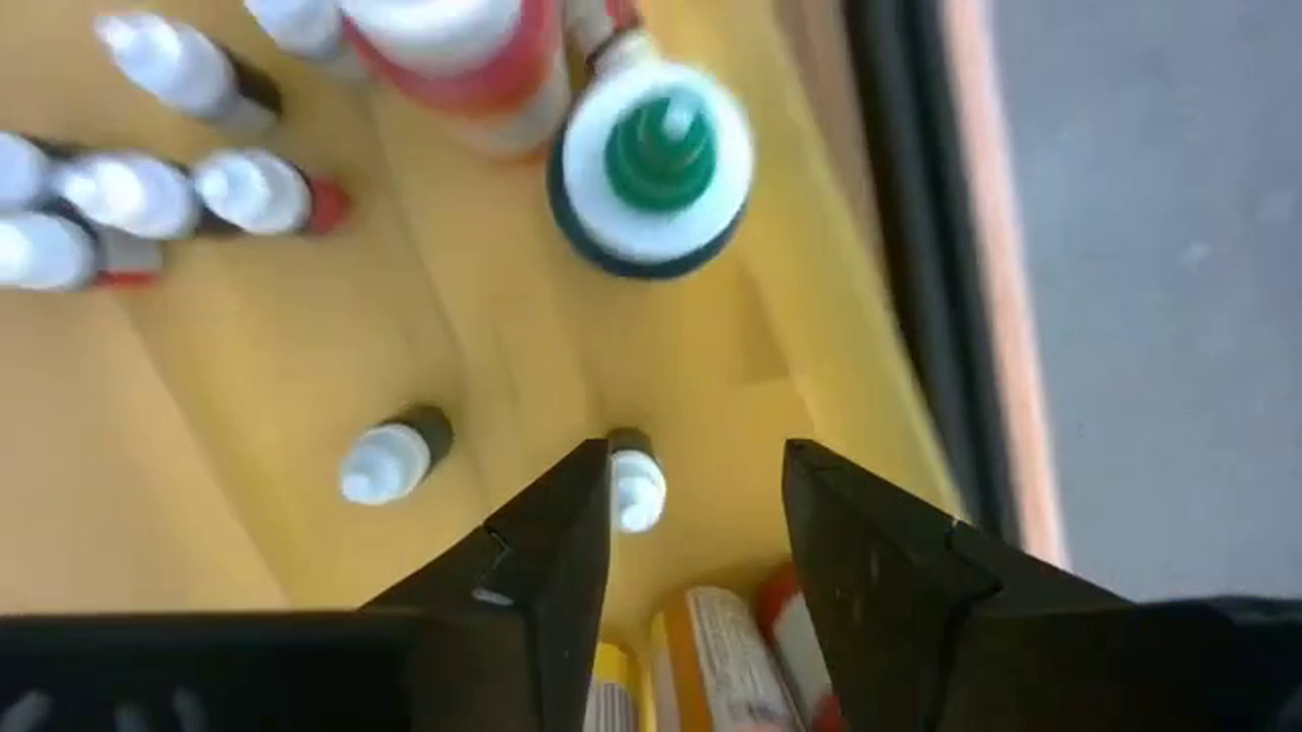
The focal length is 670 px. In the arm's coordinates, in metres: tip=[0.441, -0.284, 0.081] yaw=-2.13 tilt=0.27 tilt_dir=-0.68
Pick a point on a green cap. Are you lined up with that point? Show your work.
Green cap: at (652, 165)
Spot straight below the gripper: (672, 395)
Gap right in the picture ≈ -0.010 m
Gap up in the picture ≈ 0.047 m
Picture right, in the arm's axes = (cos(yaw), sin(yaw)) = (cos(-2.13), sin(-2.13)) = (-0.531, -0.848)
Picture up, in the arm's axes = (-sin(yaw), cos(yaw)) = (0.848, -0.531)
Move = gap right × picture right + gap up × picture up = -0.010 × (-0.531, -0.848) + 0.047 × (0.848, -0.531) = (0.045, -0.016) m
Goal = tip + move = (0.441, -0.284) + (0.045, -0.016) = (0.486, -0.300) m
Length of the move = √(0.045² + (-0.016)²) = 0.048 m
Lined up (within 0.02 m)? 0.048 ≥ 0.02, so no
